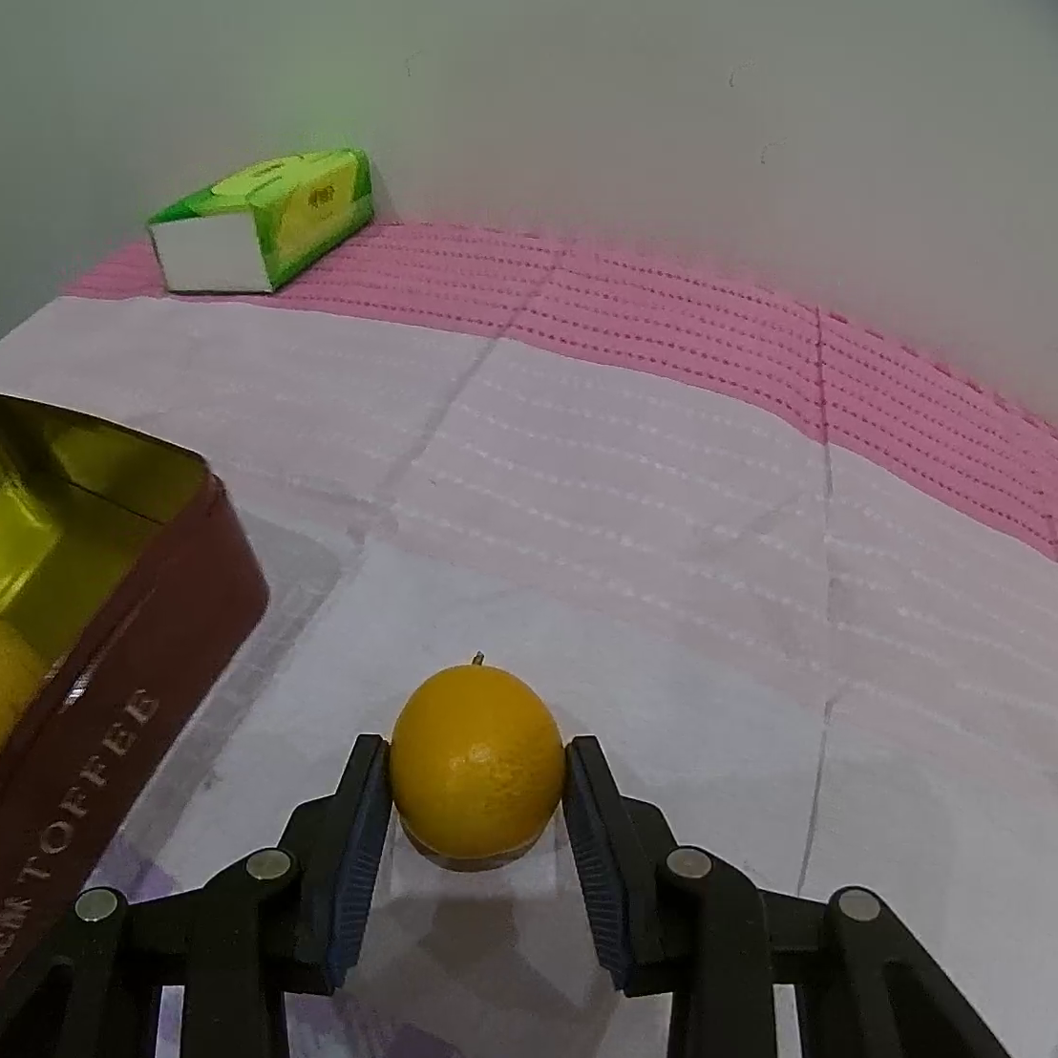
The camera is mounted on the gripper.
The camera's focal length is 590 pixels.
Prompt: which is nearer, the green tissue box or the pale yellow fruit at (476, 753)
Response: The pale yellow fruit.

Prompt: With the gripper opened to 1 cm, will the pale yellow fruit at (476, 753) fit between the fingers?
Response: No.

